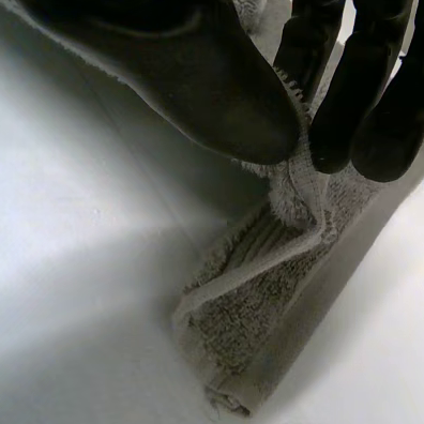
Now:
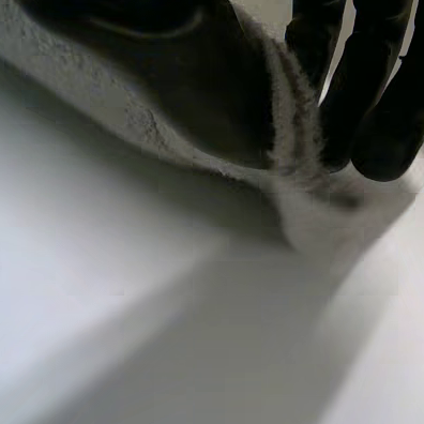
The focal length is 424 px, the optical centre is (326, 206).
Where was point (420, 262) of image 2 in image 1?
out of view
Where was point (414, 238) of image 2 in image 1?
out of view
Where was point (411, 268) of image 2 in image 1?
out of view
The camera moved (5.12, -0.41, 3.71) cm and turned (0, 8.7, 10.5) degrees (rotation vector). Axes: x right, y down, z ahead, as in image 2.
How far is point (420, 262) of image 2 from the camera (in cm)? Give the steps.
Match in image 1: out of view, so can't triangulate
Depth ~ 42.7 cm
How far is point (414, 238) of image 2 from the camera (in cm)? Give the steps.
Match in image 1: out of view, so can't triangulate
Depth ~ 44.8 cm
